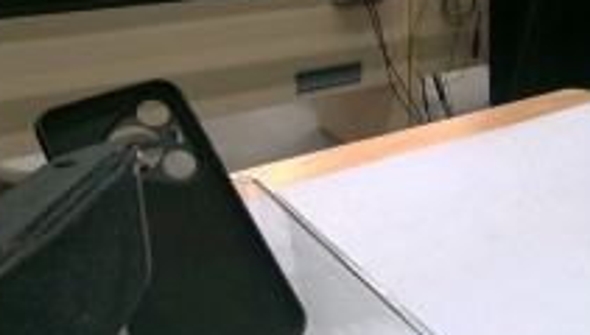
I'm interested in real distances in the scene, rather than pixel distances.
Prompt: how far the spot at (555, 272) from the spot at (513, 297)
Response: 0.041 m

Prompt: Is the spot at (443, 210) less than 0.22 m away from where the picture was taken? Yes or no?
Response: no

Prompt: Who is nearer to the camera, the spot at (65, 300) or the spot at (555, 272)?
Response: the spot at (65, 300)

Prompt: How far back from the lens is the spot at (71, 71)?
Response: 1.427 m

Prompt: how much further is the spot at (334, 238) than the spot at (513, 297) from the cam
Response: 0.079 m

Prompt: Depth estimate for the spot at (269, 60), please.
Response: 1.629 m

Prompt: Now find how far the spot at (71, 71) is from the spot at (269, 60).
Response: 0.484 m

